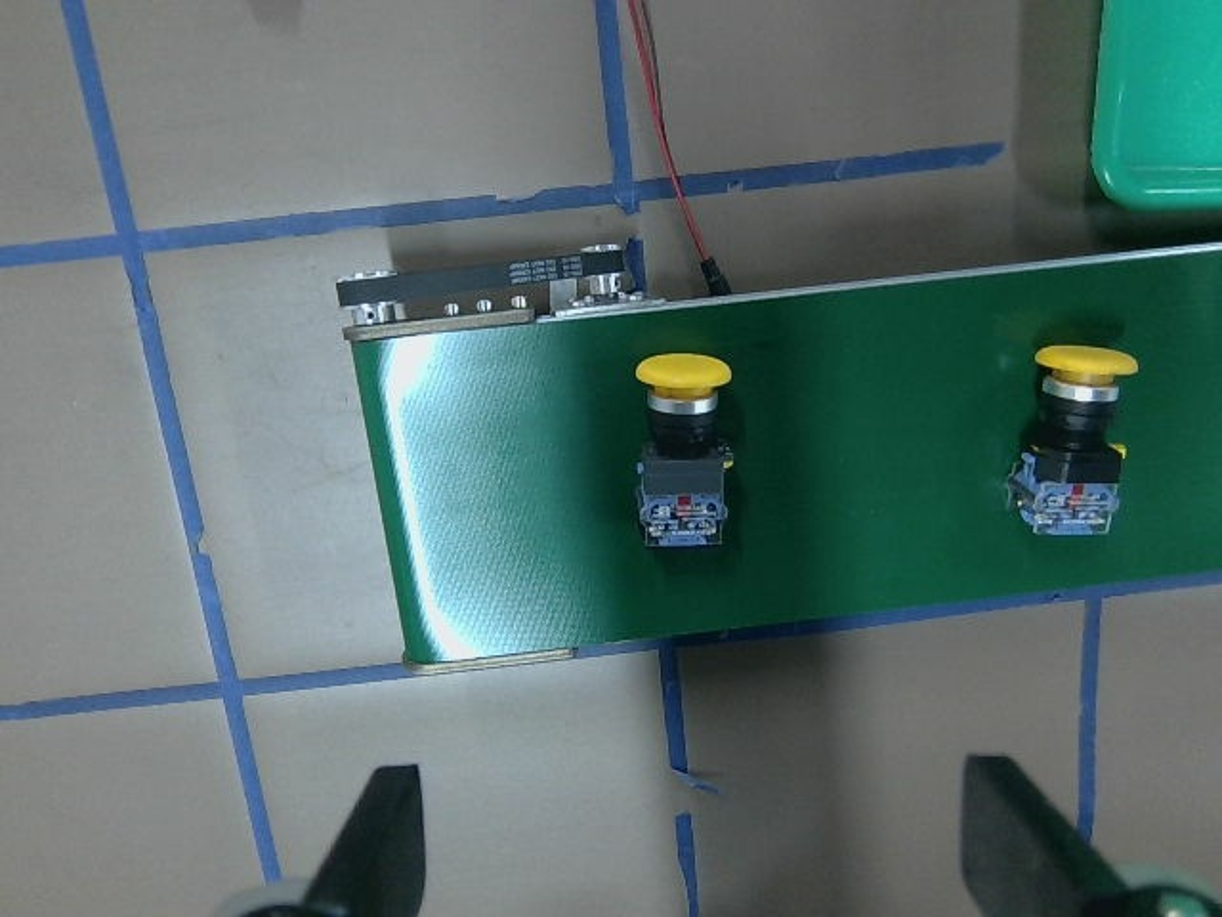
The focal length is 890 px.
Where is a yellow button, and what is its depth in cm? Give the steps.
Location: (684, 377)
Edges: (636, 376), (730, 376)
Size in pixels = 730 - 636 = 94 px
Physical size ≈ 3.8 cm
Depth = focal length * physical size / size in pixels = 890 * 3.8 / 94 = 36.0 cm
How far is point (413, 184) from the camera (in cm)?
42.1
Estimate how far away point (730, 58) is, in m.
0.41
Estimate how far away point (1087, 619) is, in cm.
49.5
